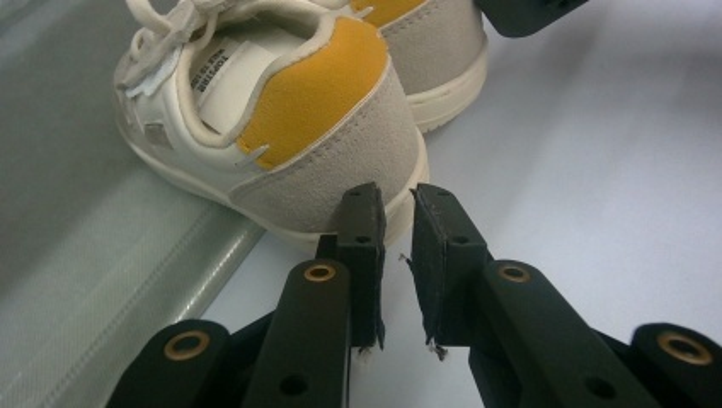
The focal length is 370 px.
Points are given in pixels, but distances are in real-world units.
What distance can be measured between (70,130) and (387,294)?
19.0cm

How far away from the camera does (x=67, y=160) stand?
186 millimetres

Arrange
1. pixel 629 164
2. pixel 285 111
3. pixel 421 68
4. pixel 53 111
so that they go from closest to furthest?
pixel 285 111, pixel 421 68, pixel 629 164, pixel 53 111

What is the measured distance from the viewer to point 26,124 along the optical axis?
0.20 metres

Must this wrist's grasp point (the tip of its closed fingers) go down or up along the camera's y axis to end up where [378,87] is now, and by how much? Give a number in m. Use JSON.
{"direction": "up", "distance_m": 0.028}

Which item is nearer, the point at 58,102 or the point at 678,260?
the point at 678,260

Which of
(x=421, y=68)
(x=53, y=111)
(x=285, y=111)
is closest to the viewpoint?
(x=285, y=111)

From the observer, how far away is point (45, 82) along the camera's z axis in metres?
0.22

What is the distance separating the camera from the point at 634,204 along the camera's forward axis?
0.15 meters

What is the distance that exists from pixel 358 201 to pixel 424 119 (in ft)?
0.24

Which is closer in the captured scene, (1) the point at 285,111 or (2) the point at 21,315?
(1) the point at 285,111

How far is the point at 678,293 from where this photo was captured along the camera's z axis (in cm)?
13.0

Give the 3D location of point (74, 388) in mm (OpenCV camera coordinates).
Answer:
(-105, 68, 134)

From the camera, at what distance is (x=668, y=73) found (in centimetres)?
17.5

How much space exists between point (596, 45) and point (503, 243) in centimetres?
12.5

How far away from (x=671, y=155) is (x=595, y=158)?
3.1 centimetres

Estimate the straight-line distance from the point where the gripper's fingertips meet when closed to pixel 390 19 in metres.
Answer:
0.06

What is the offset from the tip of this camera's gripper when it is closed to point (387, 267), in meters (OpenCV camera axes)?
(0.000, 0.022, 0.030)

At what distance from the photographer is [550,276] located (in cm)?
13.8

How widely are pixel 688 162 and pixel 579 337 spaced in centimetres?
14.9

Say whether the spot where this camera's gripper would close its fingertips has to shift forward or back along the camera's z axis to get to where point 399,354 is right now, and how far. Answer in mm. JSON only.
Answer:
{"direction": "forward", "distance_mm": 19}

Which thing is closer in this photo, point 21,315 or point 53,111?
point 21,315

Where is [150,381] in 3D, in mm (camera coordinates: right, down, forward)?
(-28, 24, 49)

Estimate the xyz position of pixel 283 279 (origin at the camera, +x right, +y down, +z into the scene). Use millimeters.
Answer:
(-31, 30, 148)

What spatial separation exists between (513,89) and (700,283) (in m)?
0.11

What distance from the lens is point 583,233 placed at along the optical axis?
0.14 metres

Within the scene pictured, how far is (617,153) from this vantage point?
158mm
